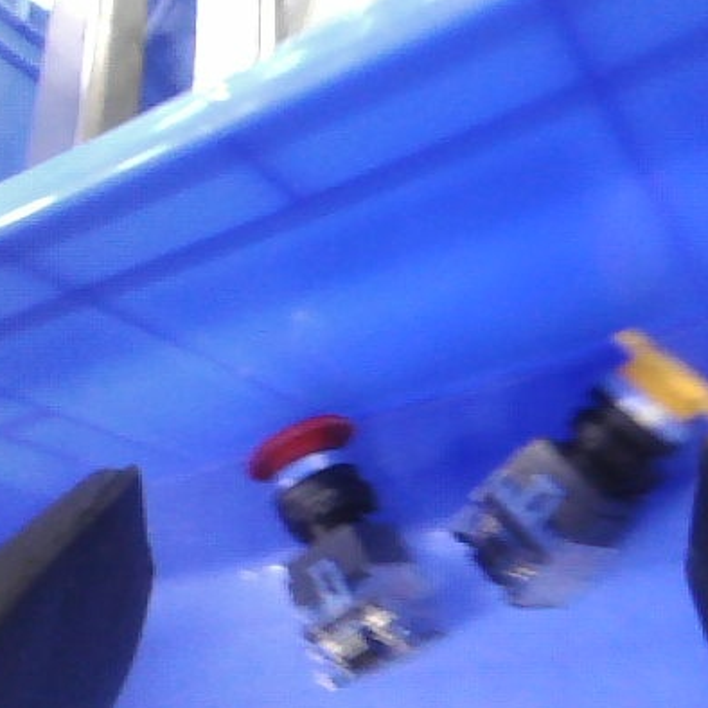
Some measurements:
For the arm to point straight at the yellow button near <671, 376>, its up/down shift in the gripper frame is 40 mm down.
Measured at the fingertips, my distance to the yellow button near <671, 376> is 147 mm.
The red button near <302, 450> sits 178 mm from the gripper's fingertips.
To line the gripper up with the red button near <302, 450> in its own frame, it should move 36 mm left and 83 mm down.
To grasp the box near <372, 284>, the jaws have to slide left.
